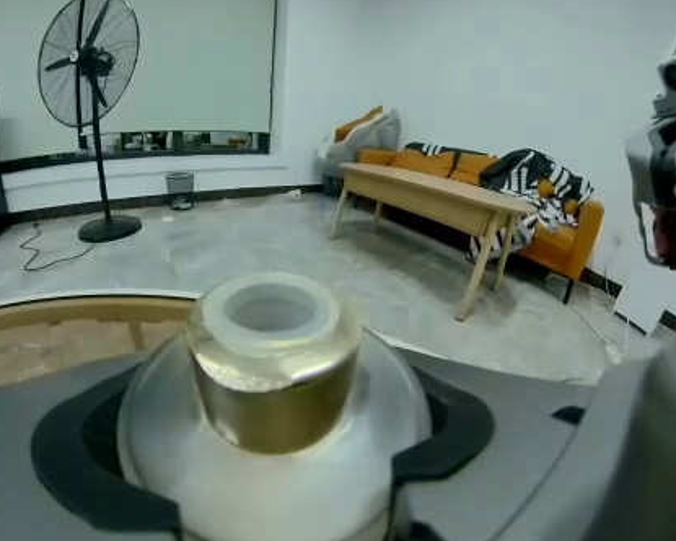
Tell me: the spot at pixel x=222, y=272 or the spot at pixel x=336, y=15, which is nearer the camera? Reply in plain English.
That would be the spot at pixel x=222, y=272.

Compare the depth of the spot at pixel x=183, y=124 and the standing fan at x=92, y=51. Which is farther? Reply in plain English.
The spot at pixel x=183, y=124 is the farther one.

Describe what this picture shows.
A gripper is close to a pale, rounded object with a gold-coloured neck, in a room with a standing fan, a small bin, a wooden table and an orange sofa with a black and white blanket on it.

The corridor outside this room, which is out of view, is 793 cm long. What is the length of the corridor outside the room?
The corridor is 793 cm long.

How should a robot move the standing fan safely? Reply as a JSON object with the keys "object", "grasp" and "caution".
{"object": "standing fan", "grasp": "hold the upright pole firmly and keep it vertical", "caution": "make sure the blades are stopped, and keep clear of the cable on the floor"}

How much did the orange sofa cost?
I can't tell the sofa's price from a photo.

Is the spot at pixel x=215, y=95 further away from the camera than the spot at pixel x=411, y=189?
yes

Report the depth difference of the spot at pixel x=386, y=36 with respect to the spot at pixel x=119, y=237. Reply in plain English.
The spot at pixel x=386, y=36 is 36.8 inches farther back.

